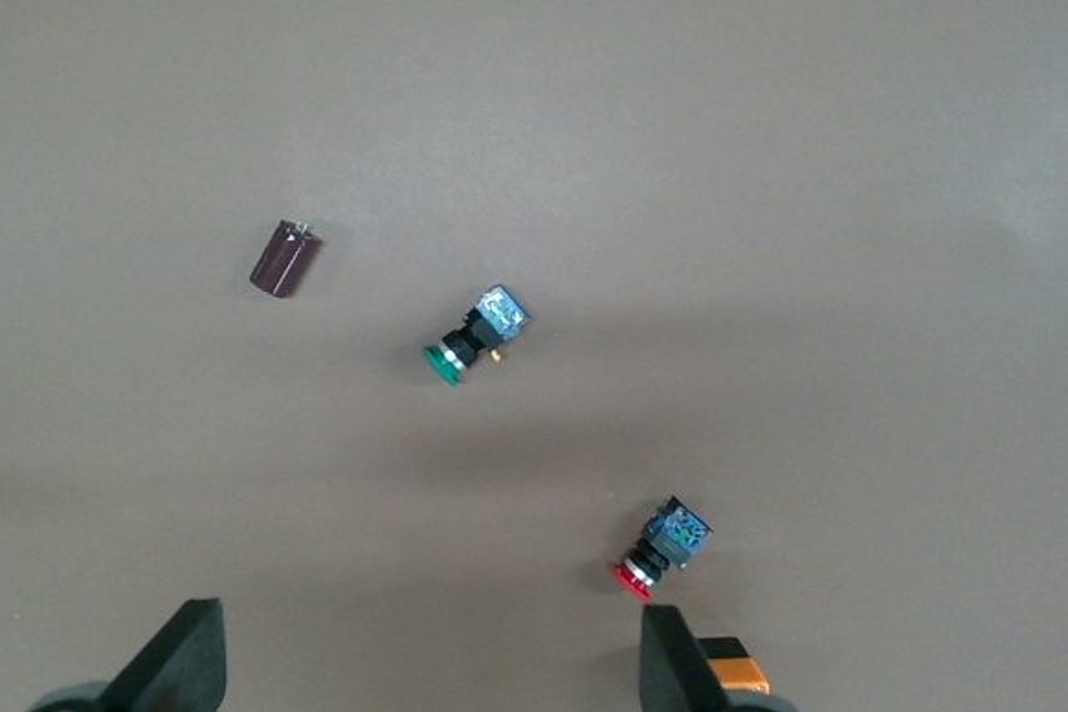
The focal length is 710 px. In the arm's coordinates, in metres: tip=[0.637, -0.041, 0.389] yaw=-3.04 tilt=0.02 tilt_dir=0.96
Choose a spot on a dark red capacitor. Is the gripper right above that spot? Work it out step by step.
Dark red capacitor: pixel (290, 248)
Going straight down, the gripper lands at: (473, 371)
Error right in the picture ≈ -0.130 m
Error up in the picture ≈ 0.096 m
Picture right, in the arm's axes = (cos(yaw), sin(yaw)) = (cos(-3.04), sin(-3.04)) = (-0.995, -0.101)
Picture up, in the arm's axes = (-sin(yaw), cos(yaw)) = (0.101, -0.995)
Move = error right * picture right + error up * picture up = -0.130 * (-0.995, -0.101) + 0.096 * (0.101, -0.995) = (0.139, -0.082) m
Target = tip + move = (0.637, -0.041) + (0.139, -0.082) = (0.776, -0.123) m
Distance to move = sqrt(0.139^2 + (-0.082)^2) = 0.161 m
Lined up (within 0.02 m)? 0.161 >= 0.02, so no
